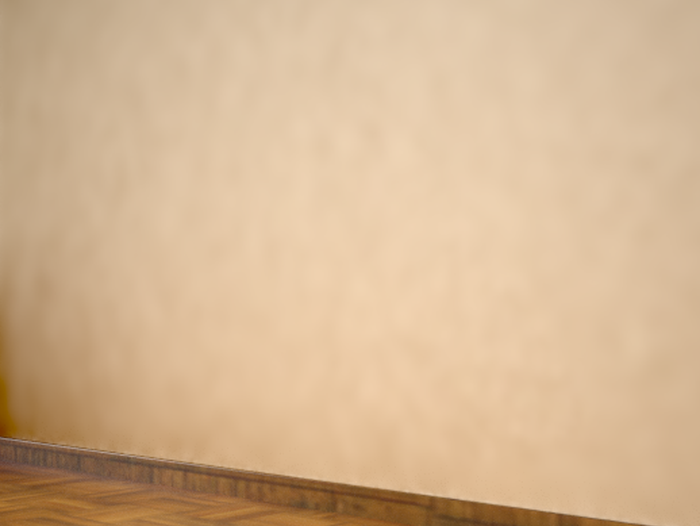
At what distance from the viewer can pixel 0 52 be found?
17.5ft

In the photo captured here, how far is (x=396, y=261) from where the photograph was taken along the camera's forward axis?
3.81 meters

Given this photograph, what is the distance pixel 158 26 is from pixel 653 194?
7.13ft

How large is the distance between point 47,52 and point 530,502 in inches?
114

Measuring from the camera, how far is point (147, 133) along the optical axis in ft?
15.2

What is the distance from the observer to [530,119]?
3.50 metres

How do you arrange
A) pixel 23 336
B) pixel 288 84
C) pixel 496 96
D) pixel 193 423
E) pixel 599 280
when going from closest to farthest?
pixel 599 280 → pixel 496 96 → pixel 288 84 → pixel 193 423 → pixel 23 336

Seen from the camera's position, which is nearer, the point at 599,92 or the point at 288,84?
the point at 599,92

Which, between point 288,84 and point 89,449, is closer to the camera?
point 288,84

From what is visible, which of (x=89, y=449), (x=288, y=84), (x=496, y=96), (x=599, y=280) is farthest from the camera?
(x=89, y=449)

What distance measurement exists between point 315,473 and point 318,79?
4.36ft

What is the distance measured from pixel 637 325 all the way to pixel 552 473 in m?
0.50

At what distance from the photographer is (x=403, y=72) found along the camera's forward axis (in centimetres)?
380

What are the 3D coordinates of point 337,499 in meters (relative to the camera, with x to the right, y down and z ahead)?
(-0.05, 0.77, 3.95)

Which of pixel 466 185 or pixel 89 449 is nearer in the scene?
pixel 466 185

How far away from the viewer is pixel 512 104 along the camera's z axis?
11.6 ft

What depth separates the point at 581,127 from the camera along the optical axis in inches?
134

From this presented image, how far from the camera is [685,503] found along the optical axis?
319 centimetres

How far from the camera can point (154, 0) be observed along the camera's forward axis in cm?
461

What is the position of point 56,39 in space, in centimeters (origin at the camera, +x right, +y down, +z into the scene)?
(-127, -96, 504)

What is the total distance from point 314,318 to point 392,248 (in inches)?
16.1

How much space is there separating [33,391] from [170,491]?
1.07 metres

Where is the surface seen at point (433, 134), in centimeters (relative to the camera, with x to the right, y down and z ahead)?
(25, -40, 372)
